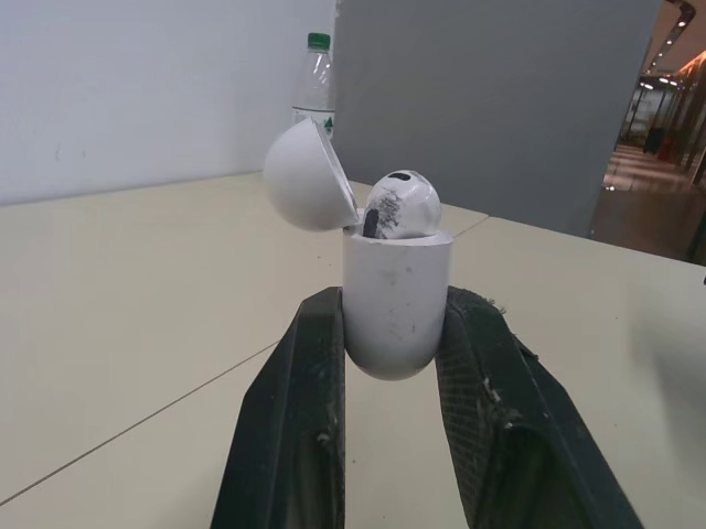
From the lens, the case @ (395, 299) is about 7.7cm away.
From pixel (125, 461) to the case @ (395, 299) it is 18.2cm.
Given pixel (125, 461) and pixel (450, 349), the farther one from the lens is pixel (125, 461).
